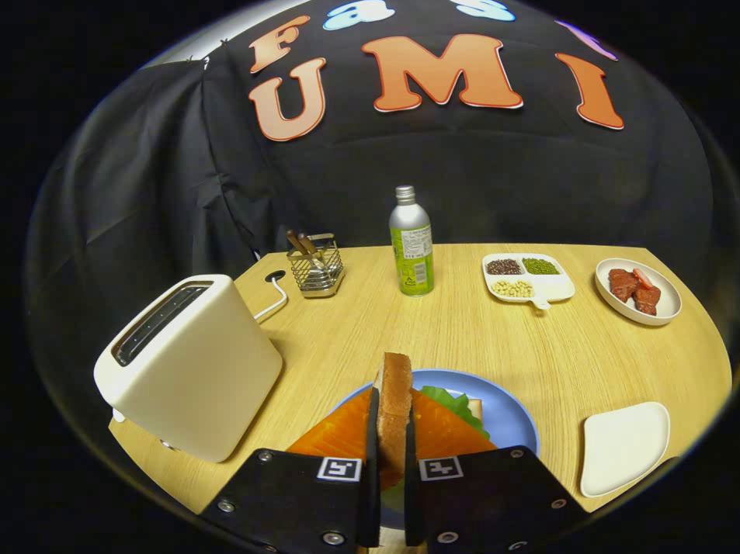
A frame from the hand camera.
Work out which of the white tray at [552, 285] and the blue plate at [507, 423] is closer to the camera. blue plate
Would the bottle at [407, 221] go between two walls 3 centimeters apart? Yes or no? No.
